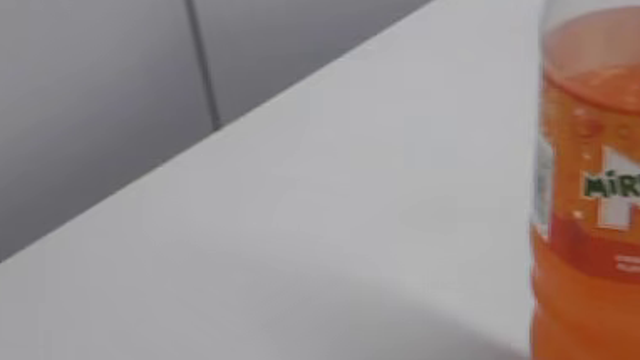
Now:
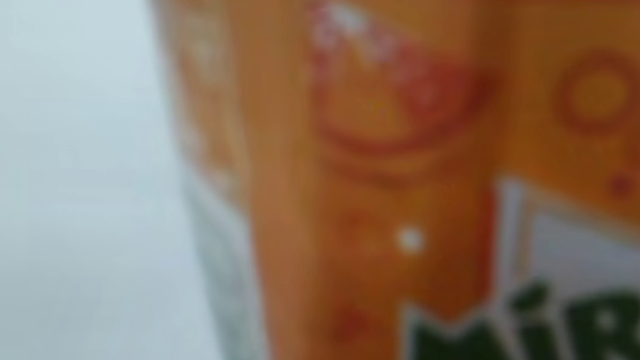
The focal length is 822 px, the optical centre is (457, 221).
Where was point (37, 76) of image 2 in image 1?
[455, 63]
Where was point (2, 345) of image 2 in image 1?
[425, 212]
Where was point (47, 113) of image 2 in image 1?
[458, 88]
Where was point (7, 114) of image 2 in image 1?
[436, 86]
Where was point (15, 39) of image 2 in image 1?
[445, 36]
